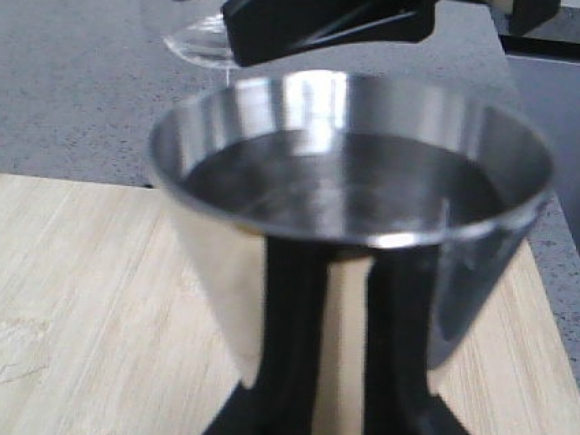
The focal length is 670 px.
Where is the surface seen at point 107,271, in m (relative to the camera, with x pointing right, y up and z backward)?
(-0.077, -0.023, -0.293)

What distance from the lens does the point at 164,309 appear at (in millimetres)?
275

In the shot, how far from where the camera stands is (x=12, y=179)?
34.6 centimetres

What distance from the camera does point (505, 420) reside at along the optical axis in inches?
9.30

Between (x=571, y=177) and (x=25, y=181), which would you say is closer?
(x=25, y=181)

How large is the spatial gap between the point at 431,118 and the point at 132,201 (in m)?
0.260

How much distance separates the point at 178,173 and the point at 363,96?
0.031m

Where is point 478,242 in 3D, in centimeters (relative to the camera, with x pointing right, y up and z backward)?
(1.8, -0.2, -6.4)

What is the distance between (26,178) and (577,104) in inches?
25.58

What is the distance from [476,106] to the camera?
9.1cm

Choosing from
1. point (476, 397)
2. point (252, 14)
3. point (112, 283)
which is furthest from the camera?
point (112, 283)

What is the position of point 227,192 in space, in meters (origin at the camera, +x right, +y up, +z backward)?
(-0.008, 0.003, -0.093)

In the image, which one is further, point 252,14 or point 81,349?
point 81,349

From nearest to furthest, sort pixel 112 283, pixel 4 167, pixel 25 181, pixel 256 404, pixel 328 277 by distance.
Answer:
pixel 328 277
pixel 256 404
pixel 112 283
pixel 25 181
pixel 4 167

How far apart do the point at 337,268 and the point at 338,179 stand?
39 mm

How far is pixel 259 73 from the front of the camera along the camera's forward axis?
51.4 centimetres

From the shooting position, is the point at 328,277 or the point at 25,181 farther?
the point at 25,181

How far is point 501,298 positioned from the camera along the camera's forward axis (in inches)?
11.37

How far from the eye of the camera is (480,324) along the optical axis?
27.5 centimetres

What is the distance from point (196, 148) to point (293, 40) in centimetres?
14.8

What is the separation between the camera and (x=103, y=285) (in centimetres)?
28.6

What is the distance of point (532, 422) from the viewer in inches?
9.29

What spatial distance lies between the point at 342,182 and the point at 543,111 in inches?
30.00
